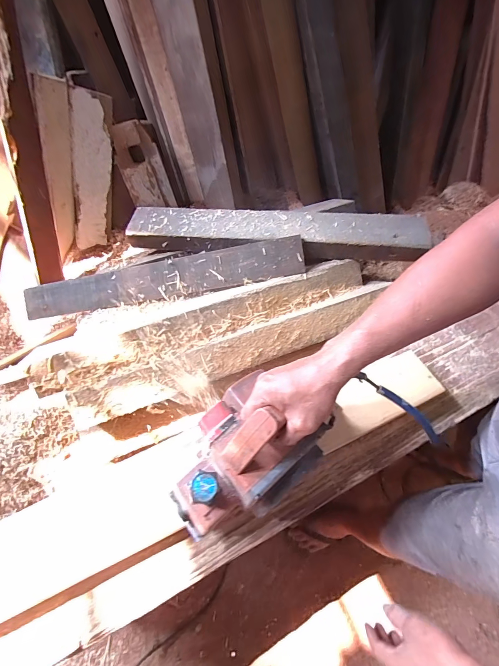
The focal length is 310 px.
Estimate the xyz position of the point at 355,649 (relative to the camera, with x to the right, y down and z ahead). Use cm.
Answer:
(30.2, 90.7, 89.0)

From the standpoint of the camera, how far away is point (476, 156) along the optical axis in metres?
1.25

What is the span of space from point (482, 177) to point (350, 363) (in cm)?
141.9

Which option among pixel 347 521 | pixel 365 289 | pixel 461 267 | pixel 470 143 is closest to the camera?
pixel 461 267

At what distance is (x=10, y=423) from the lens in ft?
2.68

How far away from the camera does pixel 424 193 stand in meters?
1.35

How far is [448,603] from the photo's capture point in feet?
3.12

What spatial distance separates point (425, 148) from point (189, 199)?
99.7 cm

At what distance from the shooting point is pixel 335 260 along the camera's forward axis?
0.78 m

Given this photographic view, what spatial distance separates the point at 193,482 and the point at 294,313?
453 millimetres

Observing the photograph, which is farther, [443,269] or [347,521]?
[347,521]

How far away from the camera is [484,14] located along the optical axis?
3.415 feet

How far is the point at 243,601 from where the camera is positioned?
3.093 feet

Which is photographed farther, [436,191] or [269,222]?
[436,191]

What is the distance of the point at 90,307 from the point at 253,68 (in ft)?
2.49

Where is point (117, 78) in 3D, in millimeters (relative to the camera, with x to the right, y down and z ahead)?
(-405, -781, 954)

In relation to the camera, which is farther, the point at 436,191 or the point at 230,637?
the point at 436,191

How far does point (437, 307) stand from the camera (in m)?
0.35

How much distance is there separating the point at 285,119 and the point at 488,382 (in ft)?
3.19

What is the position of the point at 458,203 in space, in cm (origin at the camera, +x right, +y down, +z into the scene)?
(82.3, -51.1, 122.4)

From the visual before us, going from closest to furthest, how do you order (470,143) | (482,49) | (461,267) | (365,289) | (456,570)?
1. (461,267)
2. (456,570)
3. (365,289)
4. (482,49)
5. (470,143)

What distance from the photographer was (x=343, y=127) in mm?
1092

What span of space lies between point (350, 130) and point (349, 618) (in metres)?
1.59
